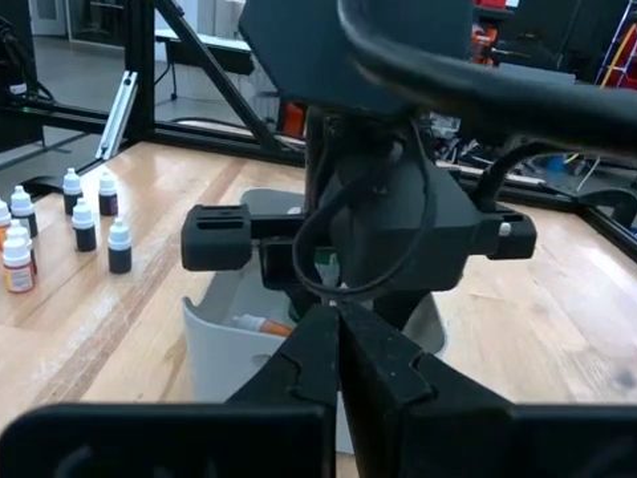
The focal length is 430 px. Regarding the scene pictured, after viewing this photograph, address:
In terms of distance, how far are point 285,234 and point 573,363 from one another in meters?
0.285

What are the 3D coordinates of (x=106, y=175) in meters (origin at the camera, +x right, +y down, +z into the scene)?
(-0.222, -0.066, 0.443)

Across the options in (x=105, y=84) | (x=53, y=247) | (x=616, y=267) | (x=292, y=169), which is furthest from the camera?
(x=105, y=84)

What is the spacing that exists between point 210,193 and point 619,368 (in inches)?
18.11

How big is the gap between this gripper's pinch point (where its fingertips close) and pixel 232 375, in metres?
0.125

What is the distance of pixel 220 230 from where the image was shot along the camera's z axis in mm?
209

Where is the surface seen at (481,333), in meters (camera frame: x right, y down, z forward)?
(0.138, 0.081, 0.377)

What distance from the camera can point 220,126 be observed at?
2.489ft

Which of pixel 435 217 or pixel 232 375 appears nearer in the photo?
pixel 435 217

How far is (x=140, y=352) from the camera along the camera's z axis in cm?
28.7

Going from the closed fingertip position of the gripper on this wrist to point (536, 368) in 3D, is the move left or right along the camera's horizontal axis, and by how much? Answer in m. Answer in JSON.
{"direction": "right", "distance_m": 0.167}

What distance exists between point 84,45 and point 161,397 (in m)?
5.005

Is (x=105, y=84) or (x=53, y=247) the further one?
(x=105, y=84)

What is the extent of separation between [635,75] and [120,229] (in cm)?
437.8

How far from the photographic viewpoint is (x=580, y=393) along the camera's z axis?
33.1cm

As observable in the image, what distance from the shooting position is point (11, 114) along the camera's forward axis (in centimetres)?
67.4

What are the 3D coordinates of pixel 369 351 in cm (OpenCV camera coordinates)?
(0.9, 2.0, 7.7)

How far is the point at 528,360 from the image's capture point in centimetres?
35.7

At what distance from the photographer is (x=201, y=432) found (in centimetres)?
3.6

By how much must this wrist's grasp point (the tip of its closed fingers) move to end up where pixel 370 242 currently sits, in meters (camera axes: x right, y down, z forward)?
(0.015, -0.017, 0.051)

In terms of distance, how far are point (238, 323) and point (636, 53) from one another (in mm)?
4311

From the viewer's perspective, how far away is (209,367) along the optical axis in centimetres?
21.4

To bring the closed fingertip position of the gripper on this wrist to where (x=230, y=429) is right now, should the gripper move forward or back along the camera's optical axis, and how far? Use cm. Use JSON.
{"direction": "back", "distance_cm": 7.3}

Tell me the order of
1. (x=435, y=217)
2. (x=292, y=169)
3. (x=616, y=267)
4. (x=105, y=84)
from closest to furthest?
(x=435, y=217) → (x=616, y=267) → (x=292, y=169) → (x=105, y=84)

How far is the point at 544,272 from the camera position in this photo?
0.508 m

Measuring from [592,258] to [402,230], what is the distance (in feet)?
1.703
